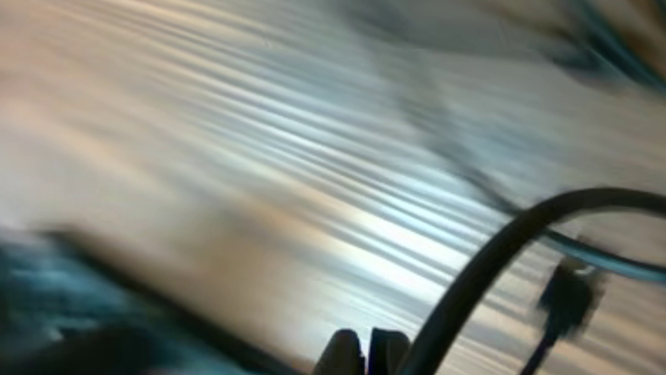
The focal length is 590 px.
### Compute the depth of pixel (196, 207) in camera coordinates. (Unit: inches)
Around 14in.

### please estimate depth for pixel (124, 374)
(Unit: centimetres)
39cm or so.

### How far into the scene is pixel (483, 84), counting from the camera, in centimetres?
It's about 22cm away.

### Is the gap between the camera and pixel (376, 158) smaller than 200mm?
no

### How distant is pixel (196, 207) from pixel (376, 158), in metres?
It comes to 0.14m.

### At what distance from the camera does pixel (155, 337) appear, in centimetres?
I'd say 40cm.

